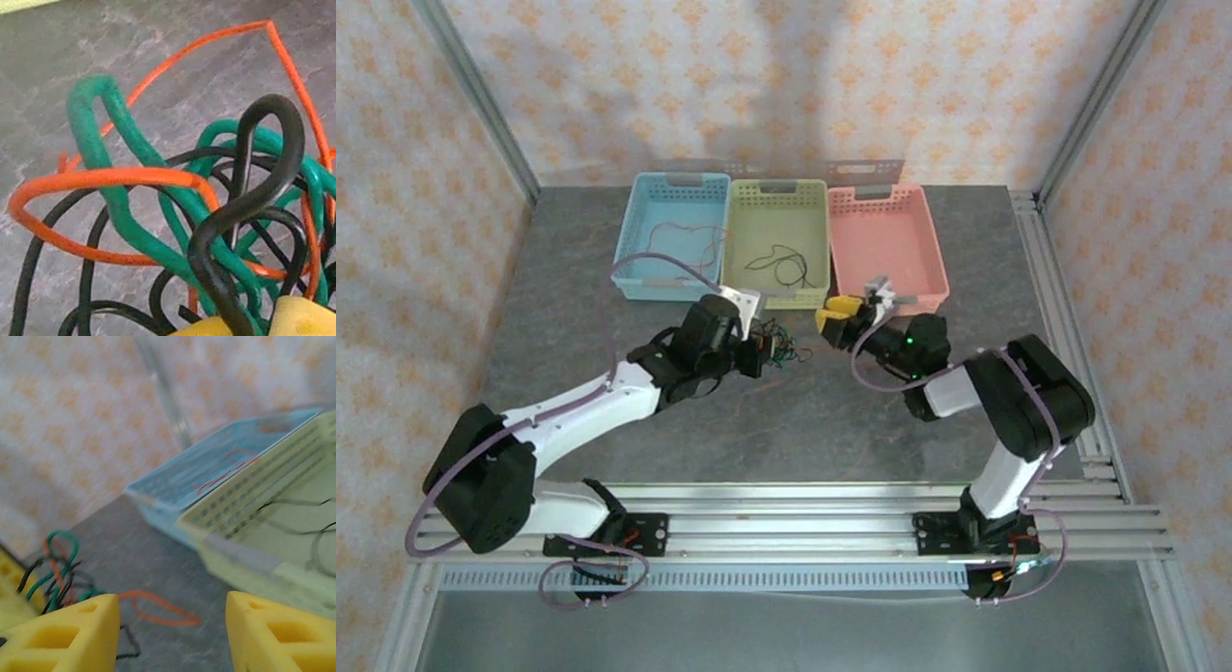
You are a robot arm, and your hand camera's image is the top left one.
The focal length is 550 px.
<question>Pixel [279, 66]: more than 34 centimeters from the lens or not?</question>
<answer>Nope.</answer>
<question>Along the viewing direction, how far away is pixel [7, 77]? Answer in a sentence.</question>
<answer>Relative to the camera, pixel [7, 77] sits at a depth of 23.8 centimeters.</answer>
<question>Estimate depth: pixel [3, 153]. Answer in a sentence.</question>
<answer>The distance between the lens and pixel [3, 153] is 22.8 centimeters.</answer>
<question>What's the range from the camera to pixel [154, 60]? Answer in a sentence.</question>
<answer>Pixel [154, 60] has a depth from the camera of 25.5 centimeters.</answer>
